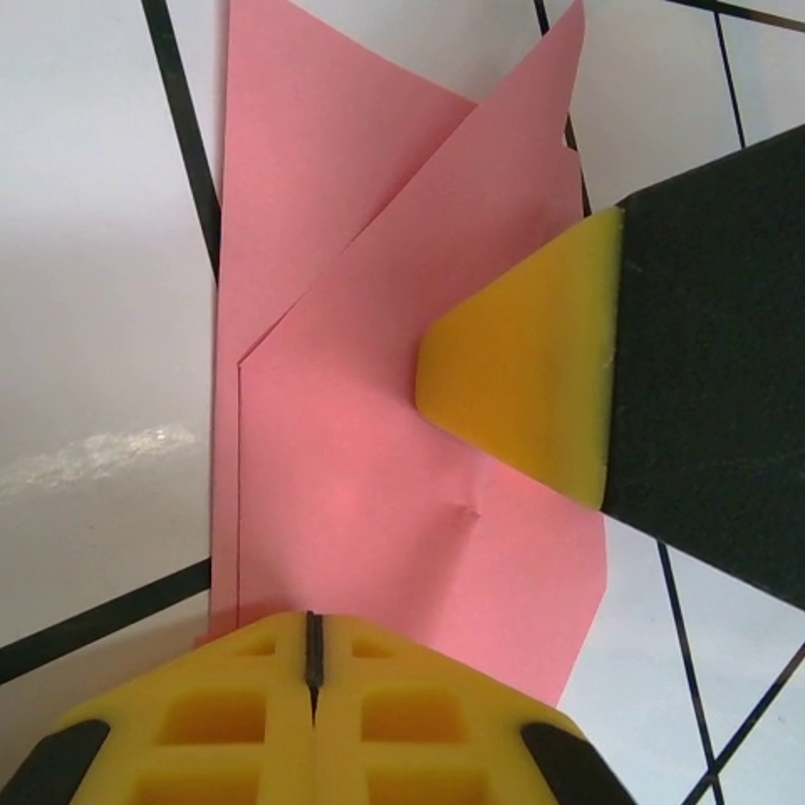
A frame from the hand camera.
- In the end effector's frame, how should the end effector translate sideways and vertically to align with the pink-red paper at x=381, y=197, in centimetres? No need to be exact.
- 1 centimetre to the right, 5 centimetres up
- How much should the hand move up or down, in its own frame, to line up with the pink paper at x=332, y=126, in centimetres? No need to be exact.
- 6 centimetres up
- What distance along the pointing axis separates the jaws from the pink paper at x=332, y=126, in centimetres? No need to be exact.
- around 5 centimetres
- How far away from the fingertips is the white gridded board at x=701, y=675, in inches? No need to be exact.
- around 5 inches
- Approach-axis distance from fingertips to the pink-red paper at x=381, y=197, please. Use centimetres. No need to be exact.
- around 5 centimetres
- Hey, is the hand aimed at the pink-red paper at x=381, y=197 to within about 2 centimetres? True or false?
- false
